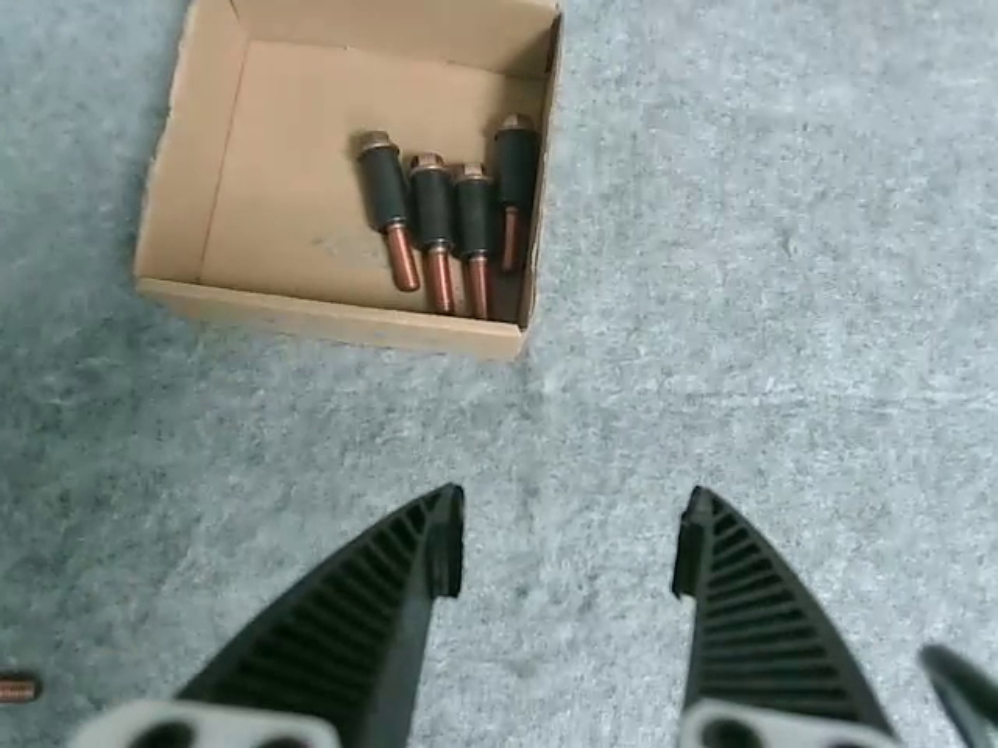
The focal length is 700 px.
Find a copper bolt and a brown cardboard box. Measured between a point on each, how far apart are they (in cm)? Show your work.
Copper bolt: pixel (399, 250), depth ≈ 32.0 cm
Brown cardboard box: pixel (254, 234), depth ≈ 32.8 cm
Gap across the image ≈ 6.9 cm
Depth gap = 32.8 - 32.0 = 0.8 cm
Total distance = √(gap across the image² + depth gap²) = √(6.9² + 0.8²) = 6.9 cm
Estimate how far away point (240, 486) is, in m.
0.307
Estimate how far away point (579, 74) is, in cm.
35.6
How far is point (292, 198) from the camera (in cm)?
33.3
